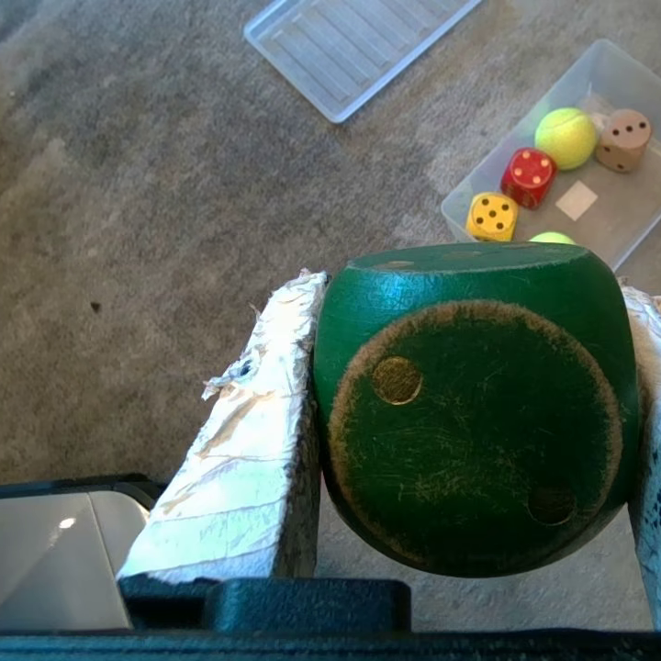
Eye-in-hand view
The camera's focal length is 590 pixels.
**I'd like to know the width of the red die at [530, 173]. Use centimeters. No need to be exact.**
about 5 cm

